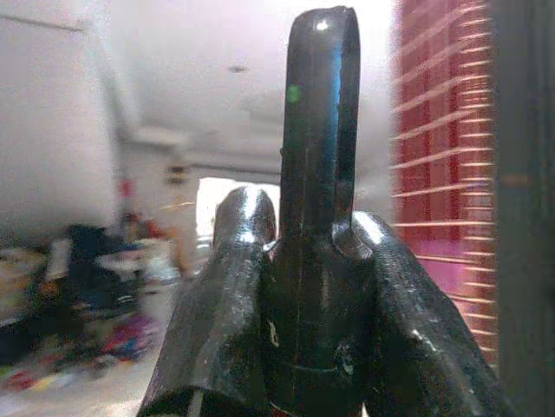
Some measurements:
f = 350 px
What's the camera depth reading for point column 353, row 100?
6.6 cm
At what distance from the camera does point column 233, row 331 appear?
5.4 cm
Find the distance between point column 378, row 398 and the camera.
6.1 cm
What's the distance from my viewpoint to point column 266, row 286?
6.6 cm
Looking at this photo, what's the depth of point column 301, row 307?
6.4 cm
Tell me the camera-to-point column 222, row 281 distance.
6.0 cm
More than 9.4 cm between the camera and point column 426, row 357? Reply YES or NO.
NO
